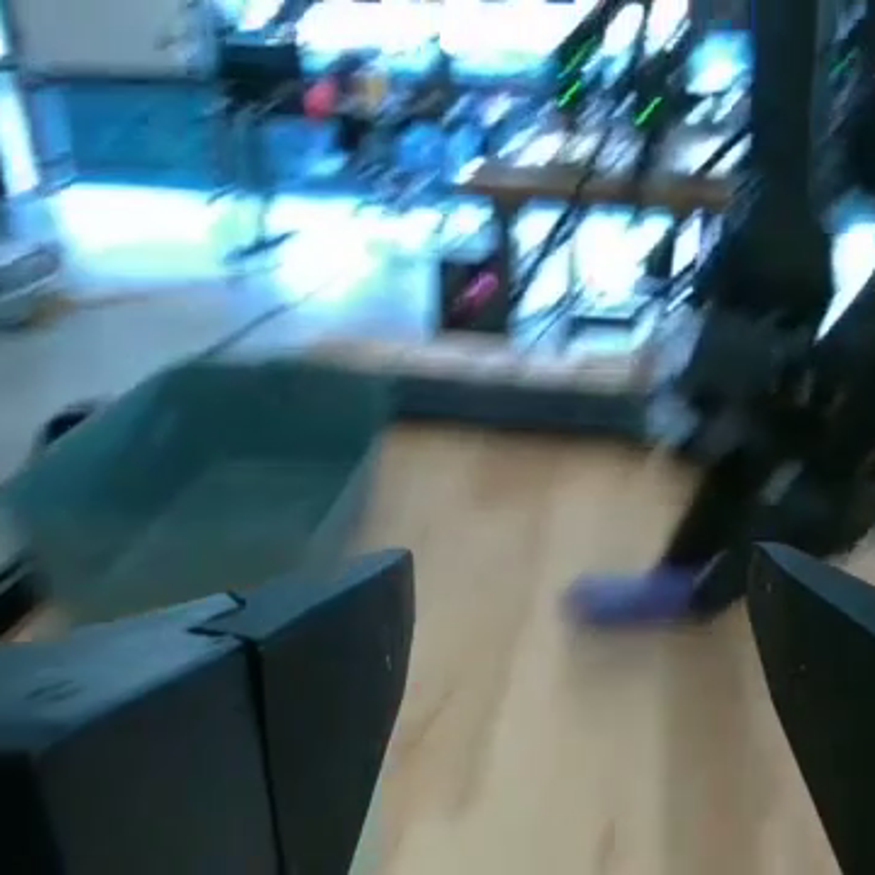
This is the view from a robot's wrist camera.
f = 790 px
required lateral move for the teal bin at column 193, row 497 - left
the teal bin forward distance from tips along the gripper's axis - 34.9 cm
